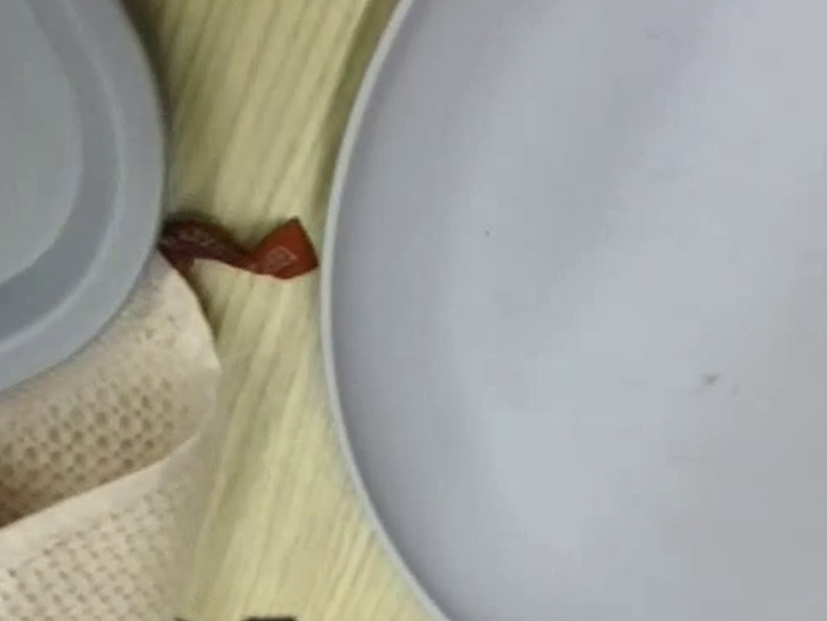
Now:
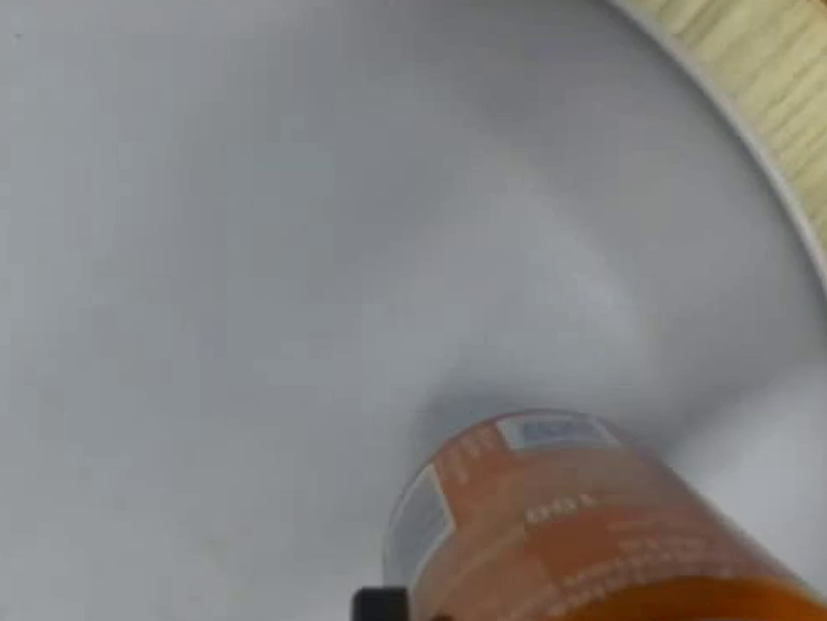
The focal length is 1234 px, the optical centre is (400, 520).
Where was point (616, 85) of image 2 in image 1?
out of view
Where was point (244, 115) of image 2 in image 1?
out of view
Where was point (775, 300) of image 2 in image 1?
out of view
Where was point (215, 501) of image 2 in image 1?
out of view
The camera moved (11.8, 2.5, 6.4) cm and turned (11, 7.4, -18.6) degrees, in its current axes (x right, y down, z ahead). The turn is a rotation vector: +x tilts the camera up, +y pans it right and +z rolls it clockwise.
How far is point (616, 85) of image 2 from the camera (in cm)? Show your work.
Match in image 1: out of view, so can't triangulate
Depth by eye ≈ 21.9 cm
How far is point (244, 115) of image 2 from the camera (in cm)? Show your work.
Match in image 1: out of view, so can't triangulate
Depth by eye ≈ 22.3 cm
